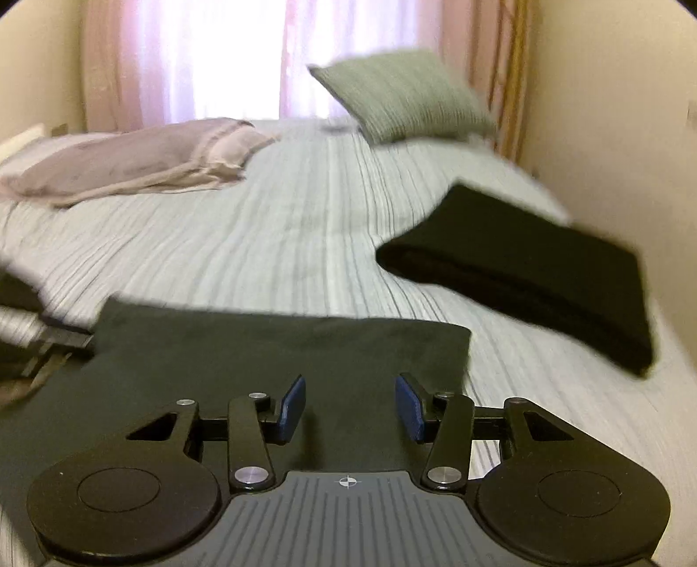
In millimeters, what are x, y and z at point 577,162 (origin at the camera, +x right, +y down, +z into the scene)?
(1123, -607, 1249)

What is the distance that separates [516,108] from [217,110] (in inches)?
67.03

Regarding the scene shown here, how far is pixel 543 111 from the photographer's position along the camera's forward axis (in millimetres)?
1427

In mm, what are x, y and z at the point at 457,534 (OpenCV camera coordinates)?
(18, 40, 39)

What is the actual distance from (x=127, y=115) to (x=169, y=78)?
1.129 feet

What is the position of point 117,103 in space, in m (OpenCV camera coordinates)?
(-1.329, -1.075, 1.350)

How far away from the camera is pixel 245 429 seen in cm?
7.1

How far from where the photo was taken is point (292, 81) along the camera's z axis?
1478mm

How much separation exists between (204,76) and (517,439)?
6.345 feet

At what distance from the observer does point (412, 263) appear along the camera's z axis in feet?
0.957

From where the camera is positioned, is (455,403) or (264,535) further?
(455,403)

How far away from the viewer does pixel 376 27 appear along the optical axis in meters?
1.338

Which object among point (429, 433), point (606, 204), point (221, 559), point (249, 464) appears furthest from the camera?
point (606, 204)

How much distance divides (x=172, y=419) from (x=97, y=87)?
2182 mm

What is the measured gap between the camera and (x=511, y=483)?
0.160 ft

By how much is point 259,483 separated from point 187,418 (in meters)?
0.030

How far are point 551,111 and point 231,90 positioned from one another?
1722 mm

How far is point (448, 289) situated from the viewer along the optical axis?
293 mm

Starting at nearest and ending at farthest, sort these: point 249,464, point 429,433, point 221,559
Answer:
1. point 221,559
2. point 249,464
3. point 429,433

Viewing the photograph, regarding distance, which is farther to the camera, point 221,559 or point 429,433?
point 429,433

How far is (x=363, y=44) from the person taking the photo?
1.397 metres

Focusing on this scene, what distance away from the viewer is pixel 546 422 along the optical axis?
0.232 feet

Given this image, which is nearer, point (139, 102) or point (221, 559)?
point (221, 559)
